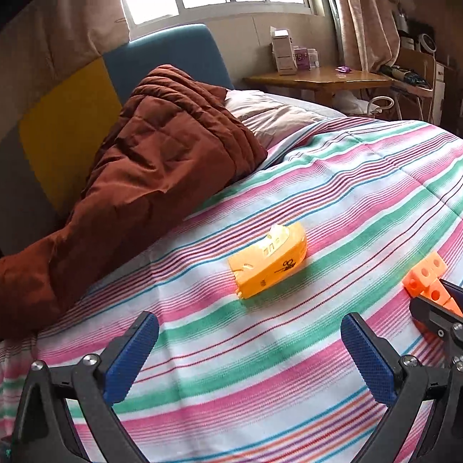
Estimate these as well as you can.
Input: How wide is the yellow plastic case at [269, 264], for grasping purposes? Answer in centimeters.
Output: 3.6 centimeters
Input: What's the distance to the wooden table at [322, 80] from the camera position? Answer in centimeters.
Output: 55.0 centimeters
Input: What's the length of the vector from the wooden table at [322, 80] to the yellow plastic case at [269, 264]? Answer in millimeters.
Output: 743 millimeters
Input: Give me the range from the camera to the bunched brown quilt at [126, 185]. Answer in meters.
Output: 0.203 meters
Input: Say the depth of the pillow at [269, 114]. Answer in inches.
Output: 13.8 inches
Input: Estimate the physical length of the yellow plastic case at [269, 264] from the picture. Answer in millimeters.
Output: 62 millimeters
